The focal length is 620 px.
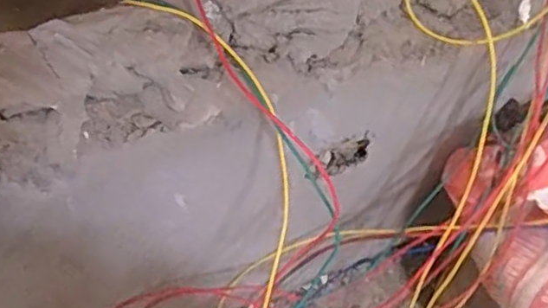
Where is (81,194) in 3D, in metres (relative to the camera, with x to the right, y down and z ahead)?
(-0.188, 0.040, 0.594)

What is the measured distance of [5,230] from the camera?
0.589 m

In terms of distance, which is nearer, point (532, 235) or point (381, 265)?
point (532, 235)

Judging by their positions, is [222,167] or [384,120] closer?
[222,167]

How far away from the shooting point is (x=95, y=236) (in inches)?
26.60

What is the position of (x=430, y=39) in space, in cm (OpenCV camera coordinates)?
(16.1, -12.1, 67.0)

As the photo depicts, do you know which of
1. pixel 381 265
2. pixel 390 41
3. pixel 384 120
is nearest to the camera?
pixel 390 41

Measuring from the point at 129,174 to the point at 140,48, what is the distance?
0.135 meters

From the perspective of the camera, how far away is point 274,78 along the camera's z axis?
2.009 feet

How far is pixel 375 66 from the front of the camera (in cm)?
64.8

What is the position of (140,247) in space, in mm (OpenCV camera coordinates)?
(-159, 110, 735)

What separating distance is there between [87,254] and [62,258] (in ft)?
0.098

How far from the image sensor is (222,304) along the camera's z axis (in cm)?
90.6

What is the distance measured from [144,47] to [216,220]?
27.3 cm

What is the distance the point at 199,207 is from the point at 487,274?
1.125 feet

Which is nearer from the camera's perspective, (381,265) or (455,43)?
(455,43)

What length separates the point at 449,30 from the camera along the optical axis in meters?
0.679

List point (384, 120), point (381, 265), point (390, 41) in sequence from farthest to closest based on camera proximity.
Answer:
point (381, 265) > point (384, 120) > point (390, 41)

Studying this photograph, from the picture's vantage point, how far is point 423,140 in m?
0.799

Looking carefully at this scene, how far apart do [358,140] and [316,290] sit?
0.320 meters

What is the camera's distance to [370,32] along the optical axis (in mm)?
639

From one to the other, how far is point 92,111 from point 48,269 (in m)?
0.235

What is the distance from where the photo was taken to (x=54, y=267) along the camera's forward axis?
0.692m
